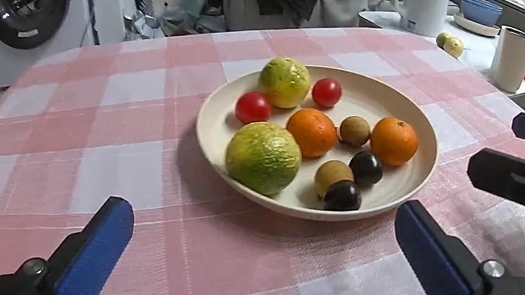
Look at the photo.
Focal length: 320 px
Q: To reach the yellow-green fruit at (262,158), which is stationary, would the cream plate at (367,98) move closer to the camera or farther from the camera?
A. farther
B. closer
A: B
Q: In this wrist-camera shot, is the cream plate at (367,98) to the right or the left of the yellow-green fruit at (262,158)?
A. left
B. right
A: B
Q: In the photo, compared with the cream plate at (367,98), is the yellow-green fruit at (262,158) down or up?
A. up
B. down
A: B
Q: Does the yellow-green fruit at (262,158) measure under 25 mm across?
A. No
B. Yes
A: A
